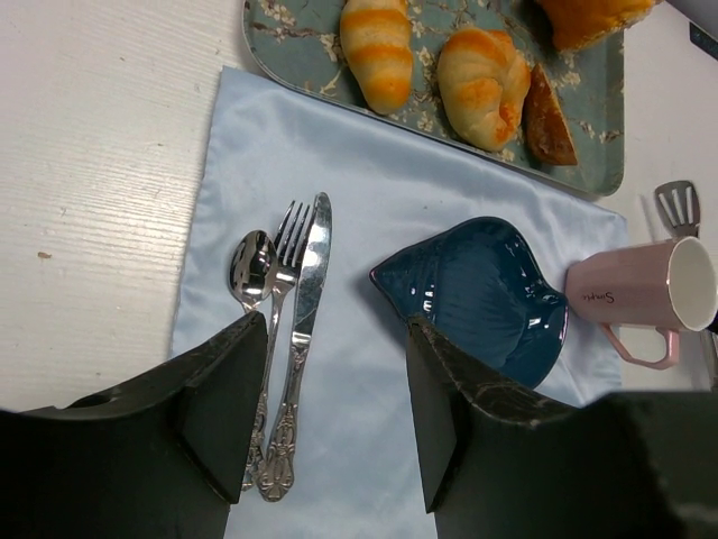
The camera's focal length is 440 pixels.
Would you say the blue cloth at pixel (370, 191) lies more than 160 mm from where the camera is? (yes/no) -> Yes
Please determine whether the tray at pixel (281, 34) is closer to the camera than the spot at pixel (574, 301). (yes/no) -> Yes
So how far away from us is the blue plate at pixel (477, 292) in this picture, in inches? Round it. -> Roughly 15 in from the viewpoint.
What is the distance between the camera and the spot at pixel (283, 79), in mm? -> Close to 340 mm.
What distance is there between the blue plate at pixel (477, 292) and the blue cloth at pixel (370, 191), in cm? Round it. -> I'd say 13 cm.
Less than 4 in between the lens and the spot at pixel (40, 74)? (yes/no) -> No
